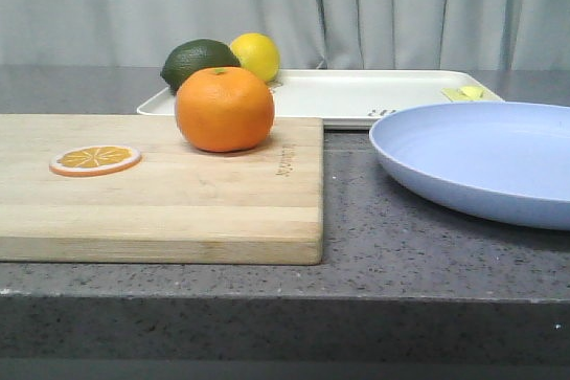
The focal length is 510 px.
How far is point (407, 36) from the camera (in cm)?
80.6
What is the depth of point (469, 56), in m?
0.824
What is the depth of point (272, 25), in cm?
83.9
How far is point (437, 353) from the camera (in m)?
0.254
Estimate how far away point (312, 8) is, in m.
0.783
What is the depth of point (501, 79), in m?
0.842
